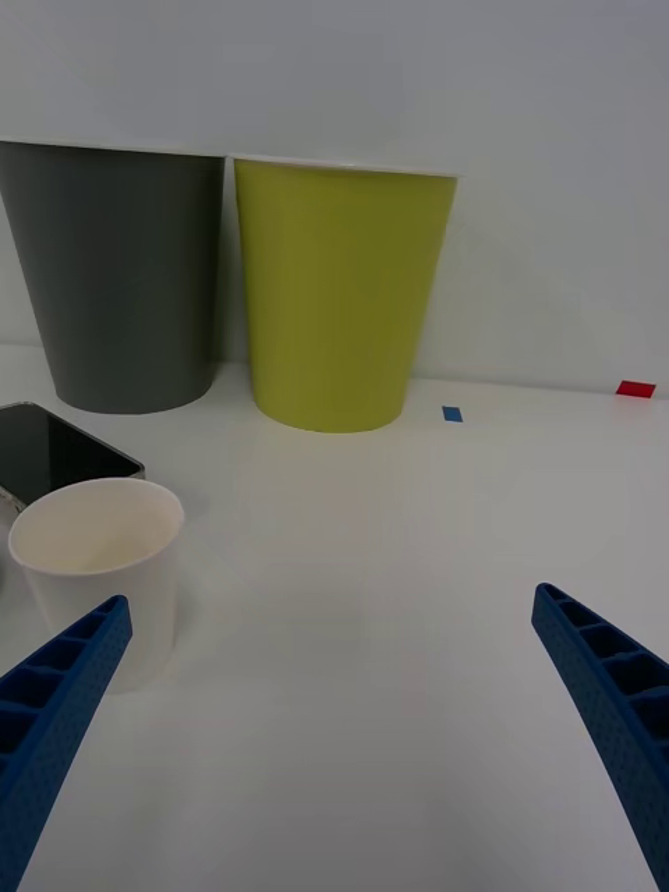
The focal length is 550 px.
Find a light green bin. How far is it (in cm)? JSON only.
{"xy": [342, 291], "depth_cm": 44.8}
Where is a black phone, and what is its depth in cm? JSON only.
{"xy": [48, 450], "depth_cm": 37.8}
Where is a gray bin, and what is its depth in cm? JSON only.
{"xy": [119, 276], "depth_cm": 45.0}
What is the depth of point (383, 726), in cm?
25.4
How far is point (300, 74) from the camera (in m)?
0.532
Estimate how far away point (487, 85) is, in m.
0.525
